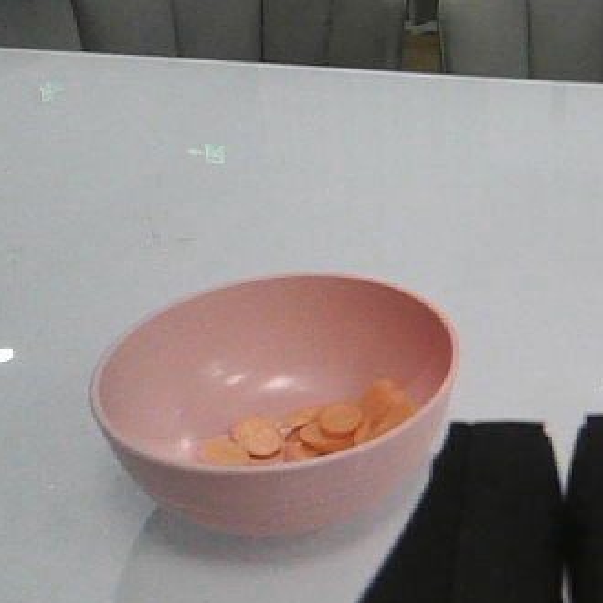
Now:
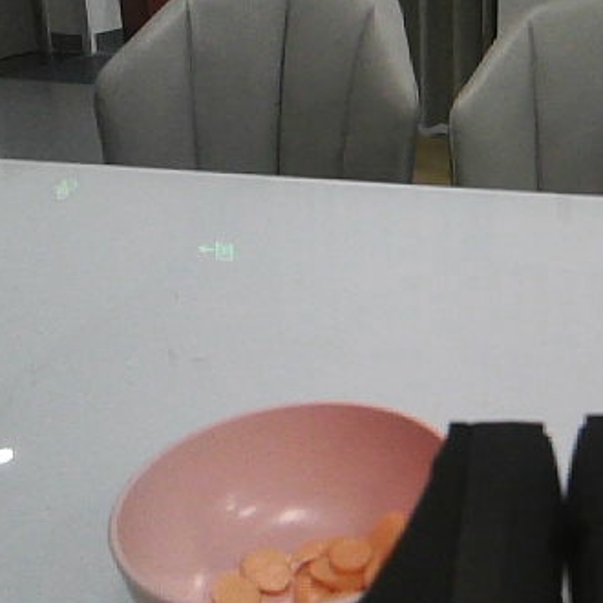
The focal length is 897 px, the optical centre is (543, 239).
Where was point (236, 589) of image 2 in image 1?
[225, 452]
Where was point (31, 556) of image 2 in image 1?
[19, 425]
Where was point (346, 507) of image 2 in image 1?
[336, 376]
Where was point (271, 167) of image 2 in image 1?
[255, 54]
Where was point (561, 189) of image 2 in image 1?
[554, 80]
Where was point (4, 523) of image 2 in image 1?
out of view
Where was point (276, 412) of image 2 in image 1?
[262, 282]
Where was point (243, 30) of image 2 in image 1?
out of view
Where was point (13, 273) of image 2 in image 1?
out of view
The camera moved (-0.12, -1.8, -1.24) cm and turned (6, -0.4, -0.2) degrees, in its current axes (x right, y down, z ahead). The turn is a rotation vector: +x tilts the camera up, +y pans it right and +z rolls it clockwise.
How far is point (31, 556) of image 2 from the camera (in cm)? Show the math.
In image 1: (19, 425)
Lens distortion: too large to triangulate
Depth ≈ 40.1 cm
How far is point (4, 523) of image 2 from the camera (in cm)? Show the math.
In image 1: out of view, so can't triangulate
Depth ≈ 42.0 cm
